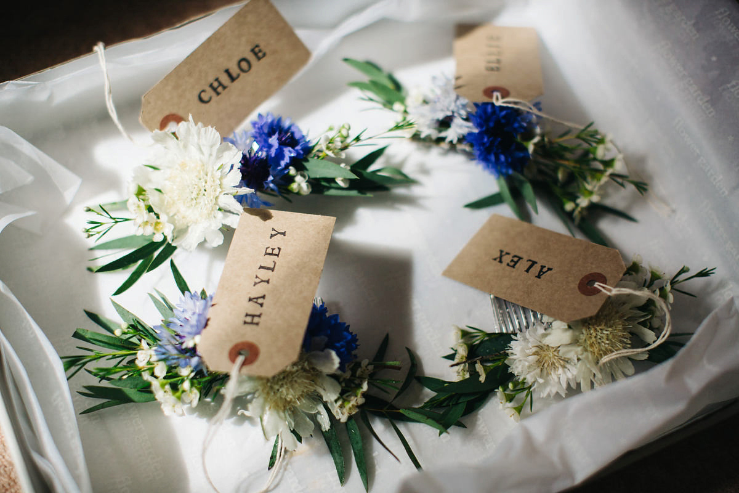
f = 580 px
**Please tell me how long the kraft paper tag seen at x=538, y=267 is. Report lengths in mm. Leave out the unit.**
75

**Edge to edge, how wide is the kraft paper tag seen at x=538, y=267 in mm? Leave out the unit.**
38

**nearer the camera? the blue cornflower seen at x=183, y=332 or the white twine string seen at x=109, y=90**
blue cornflower

